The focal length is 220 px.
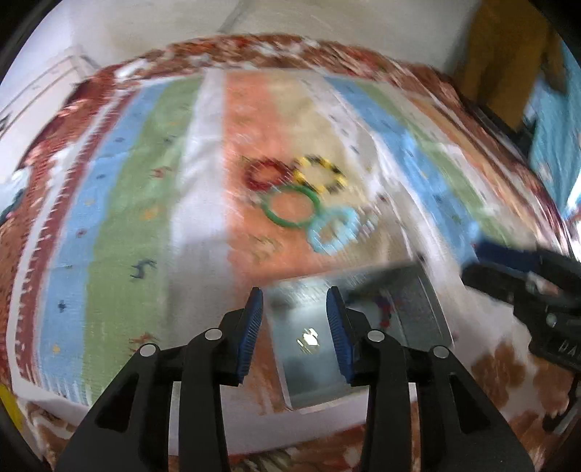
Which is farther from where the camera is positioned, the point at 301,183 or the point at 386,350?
the point at 301,183

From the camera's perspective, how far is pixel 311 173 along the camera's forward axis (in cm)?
32.6

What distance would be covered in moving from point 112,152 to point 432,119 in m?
0.924

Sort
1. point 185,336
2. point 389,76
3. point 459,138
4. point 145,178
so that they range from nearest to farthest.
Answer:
point 185,336
point 145,178
point 459,138
point 389,76

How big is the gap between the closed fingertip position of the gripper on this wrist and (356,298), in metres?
0.112

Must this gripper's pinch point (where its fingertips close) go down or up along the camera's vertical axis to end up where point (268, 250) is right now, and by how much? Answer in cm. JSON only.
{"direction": "up", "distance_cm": 2.3}

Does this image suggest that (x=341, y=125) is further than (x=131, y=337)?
Yes

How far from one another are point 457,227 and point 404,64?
3.420 ft

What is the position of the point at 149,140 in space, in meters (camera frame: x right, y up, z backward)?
(-0.272, 0.186, -0.324)

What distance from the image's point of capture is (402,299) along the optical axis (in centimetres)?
20.0

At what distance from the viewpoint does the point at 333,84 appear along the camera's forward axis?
57.0 centimetres

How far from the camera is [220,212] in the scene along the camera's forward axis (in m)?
0.262

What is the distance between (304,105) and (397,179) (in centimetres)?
27.6

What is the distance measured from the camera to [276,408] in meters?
0.158

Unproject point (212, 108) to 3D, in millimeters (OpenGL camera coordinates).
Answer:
(-179, 286, -404)

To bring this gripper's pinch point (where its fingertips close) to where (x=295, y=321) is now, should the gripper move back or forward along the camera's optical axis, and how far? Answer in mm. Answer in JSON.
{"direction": "forward", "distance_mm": 74}

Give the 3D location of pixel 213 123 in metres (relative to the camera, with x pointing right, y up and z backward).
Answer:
(-0.157, 0.224, -0.371)

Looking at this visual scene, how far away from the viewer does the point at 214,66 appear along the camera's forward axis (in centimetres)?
56.8

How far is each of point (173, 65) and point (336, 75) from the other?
62.0 cm

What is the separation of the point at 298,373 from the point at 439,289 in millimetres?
196

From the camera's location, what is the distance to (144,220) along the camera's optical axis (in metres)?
0.238

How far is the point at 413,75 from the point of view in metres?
0.773

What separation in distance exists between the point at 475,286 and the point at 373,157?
0.325 metres

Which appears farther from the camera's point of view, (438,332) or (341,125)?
(341,125)

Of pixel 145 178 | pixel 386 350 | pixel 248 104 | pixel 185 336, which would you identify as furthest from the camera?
pixel 248 104

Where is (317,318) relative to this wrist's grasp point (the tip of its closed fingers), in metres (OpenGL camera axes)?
(0.023, -0.042, -0.079)

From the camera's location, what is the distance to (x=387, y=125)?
0.457 meters
